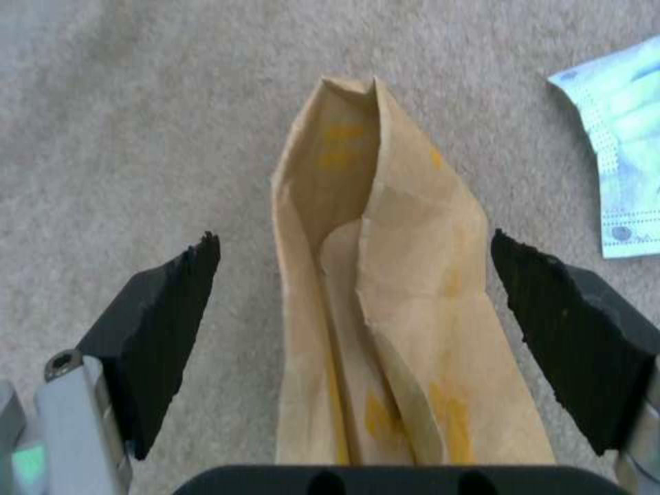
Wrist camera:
the surface at (595, 398) camera distance - 8 cm.
direct distance the surface at (324, 241)–the surface at (522, 377) - 11 cm.
farther target (the surface at (211, 257), the surface at (324, 241)) - The surface at (324, 241).
the surface at (522, 377) distance from viewpoint - 16 cm.
estimated depth of the surface at (525, 167) - 19 cm.
the surface at (617, 209) camera range - 17 cm.
the surface at (529, 20) range from camera - 21 cm.
